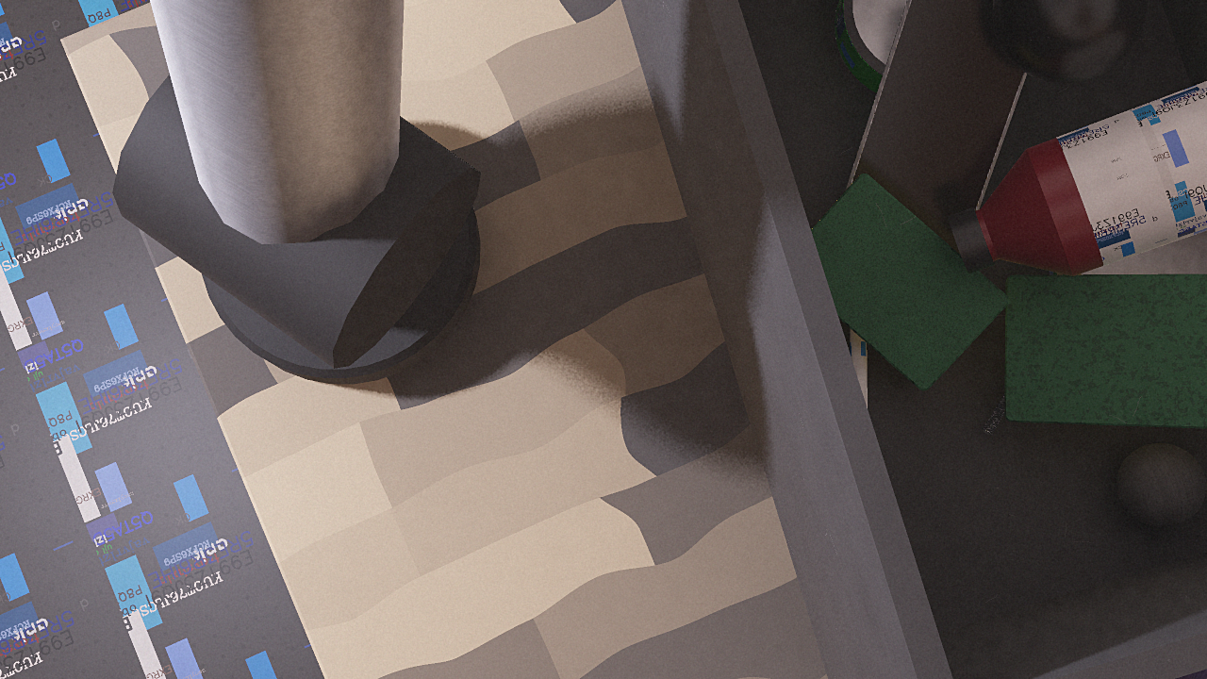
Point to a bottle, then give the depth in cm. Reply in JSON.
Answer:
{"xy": [1098, 192], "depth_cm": 64.5}

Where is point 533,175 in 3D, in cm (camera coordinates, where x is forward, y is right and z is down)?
(76.9, -3.8, -8.9)

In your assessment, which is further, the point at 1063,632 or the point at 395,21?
the point at 1063,632

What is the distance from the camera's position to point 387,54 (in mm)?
483

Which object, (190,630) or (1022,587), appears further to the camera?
(190,630)

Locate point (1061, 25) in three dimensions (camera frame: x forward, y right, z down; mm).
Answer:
(651, 210, -144)

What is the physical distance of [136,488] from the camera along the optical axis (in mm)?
1452

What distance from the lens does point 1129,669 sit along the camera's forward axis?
1.708 feet

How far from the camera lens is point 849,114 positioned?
30.50 inches

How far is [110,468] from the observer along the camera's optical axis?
1454 millimetres

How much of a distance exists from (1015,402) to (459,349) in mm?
288

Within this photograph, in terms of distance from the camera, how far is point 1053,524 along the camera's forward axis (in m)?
0.74

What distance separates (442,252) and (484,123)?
12.8cm

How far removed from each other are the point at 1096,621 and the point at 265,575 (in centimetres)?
99.7

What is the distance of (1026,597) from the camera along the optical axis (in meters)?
0.74

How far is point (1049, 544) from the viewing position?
74.3 cm

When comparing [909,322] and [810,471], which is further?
[909,322]

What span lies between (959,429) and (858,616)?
0.18m
